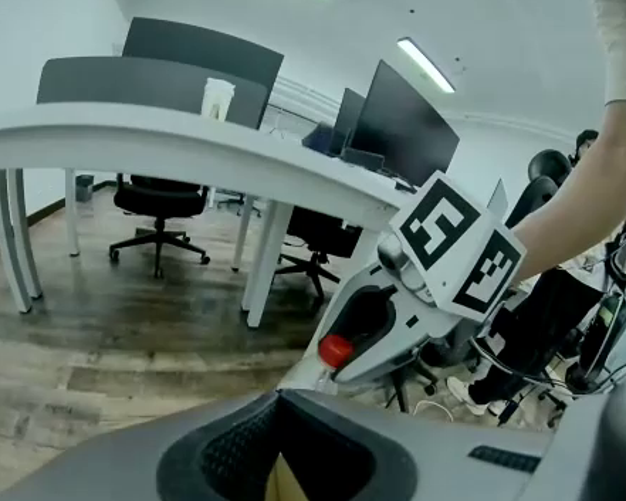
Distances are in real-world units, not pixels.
the spot at pixel (165,284) ↔ the spot at pixel (124,229) distance = 96.9 cm
distance camera to the spot at pixel (124,229) = 143.4 cm
camera range to the spot at pixel (202,310) = 96.5 cm
